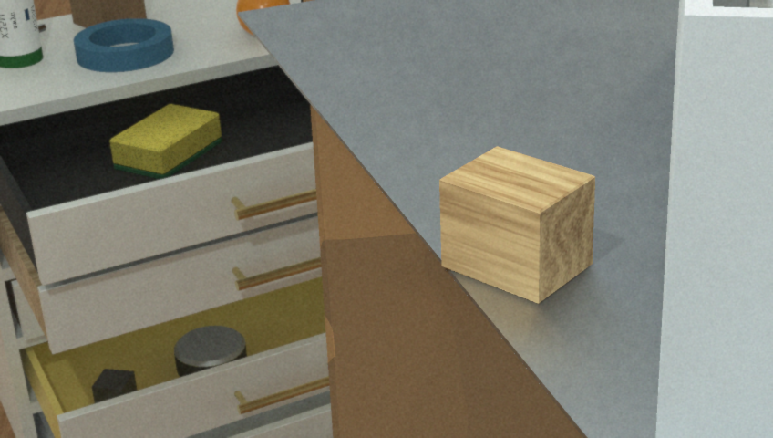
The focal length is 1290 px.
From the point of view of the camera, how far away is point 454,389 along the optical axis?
0.38 m

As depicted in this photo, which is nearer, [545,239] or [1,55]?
[545,239]

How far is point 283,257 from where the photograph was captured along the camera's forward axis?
1.34 meters

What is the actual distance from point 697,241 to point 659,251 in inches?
4.78

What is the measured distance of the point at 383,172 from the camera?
500 mm

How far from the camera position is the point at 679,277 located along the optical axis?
1.059 feet

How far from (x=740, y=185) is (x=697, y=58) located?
34mm

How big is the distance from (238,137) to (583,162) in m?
1.01

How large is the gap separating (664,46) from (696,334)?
11.94 inches

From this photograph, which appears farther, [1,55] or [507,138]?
[1,55]

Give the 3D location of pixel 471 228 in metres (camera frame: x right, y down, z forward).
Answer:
(0.028, 0.003, 0.417)

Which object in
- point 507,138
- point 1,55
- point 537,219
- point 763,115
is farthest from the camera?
point 1,55

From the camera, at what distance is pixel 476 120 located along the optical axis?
540 mm

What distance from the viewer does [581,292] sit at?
41.6cm

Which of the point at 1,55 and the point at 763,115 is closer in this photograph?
the point at 763,115

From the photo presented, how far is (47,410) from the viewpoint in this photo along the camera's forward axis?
144.2cm

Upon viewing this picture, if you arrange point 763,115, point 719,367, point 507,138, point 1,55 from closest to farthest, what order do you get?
point 763,115, point 719,367, point 507,138, point 1,55

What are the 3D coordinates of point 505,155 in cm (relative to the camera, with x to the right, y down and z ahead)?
(4.0, -2.1, 43.1)

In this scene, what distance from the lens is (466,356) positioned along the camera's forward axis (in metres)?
0.39

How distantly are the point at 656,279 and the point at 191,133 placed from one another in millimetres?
1042

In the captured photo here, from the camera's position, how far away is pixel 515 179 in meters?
0.41

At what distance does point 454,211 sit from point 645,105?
16.1 cm

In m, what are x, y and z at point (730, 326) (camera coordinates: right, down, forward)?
(0.087, 0.027, 0.326)
